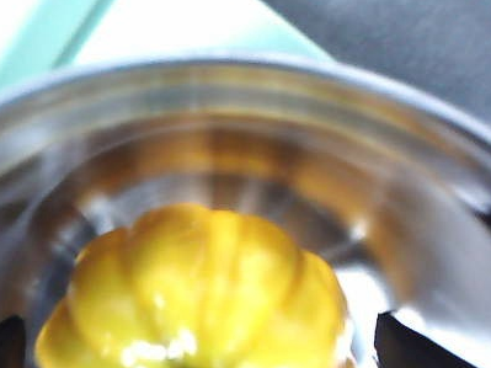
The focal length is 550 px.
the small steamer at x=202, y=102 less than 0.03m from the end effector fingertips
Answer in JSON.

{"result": false}

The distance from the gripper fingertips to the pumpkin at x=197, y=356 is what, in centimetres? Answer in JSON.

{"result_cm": 1.1}

